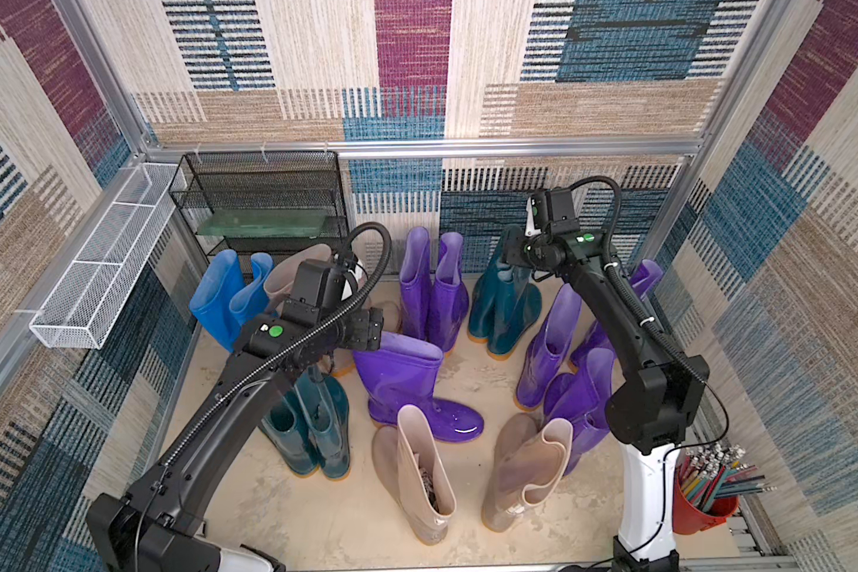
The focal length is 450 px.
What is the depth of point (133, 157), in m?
0.927
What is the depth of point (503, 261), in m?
0.839
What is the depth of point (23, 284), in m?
0.663
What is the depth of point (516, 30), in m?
0.796
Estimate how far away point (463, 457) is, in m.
0.915
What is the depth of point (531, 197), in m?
0.732
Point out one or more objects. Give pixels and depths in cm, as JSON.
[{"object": "beige short rain boot", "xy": [406, 451], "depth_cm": 63.9}, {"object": "beige boot lying behind", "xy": [542, 453], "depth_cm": 65.3}, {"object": "blue rain boot standing", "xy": [218, 286], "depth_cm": 84.4}, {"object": "large teal rain boot", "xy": [329, 428], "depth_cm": 66.3}, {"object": "slim teal rain boot", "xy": [289, 431], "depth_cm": 66.3}, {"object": "white wire mesh basket", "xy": [76, 307], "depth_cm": 71.7}]
